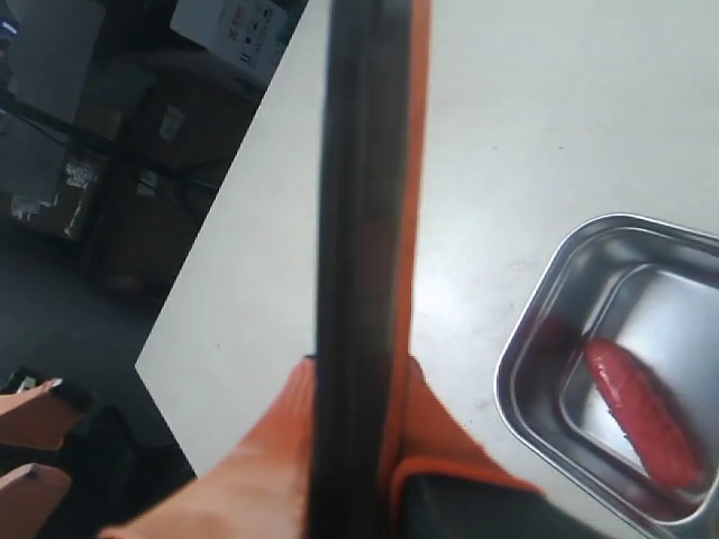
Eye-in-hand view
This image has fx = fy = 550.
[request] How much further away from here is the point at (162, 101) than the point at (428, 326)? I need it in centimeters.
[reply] 133.2 cm behind.
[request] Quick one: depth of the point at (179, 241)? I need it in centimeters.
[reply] 192.3 cm or so.
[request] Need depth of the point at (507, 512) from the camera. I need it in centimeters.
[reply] It's 6.4 cm away.
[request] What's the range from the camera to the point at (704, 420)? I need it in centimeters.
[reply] 31.8 cm.
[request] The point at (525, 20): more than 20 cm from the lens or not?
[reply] yes
